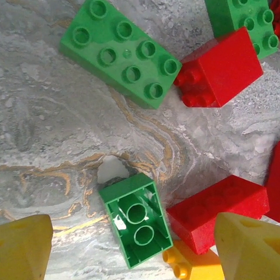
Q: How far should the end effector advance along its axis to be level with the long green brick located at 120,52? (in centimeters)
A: Estimated 6.1 cm.
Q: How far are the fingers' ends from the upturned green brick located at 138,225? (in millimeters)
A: Approximately 50 mm.
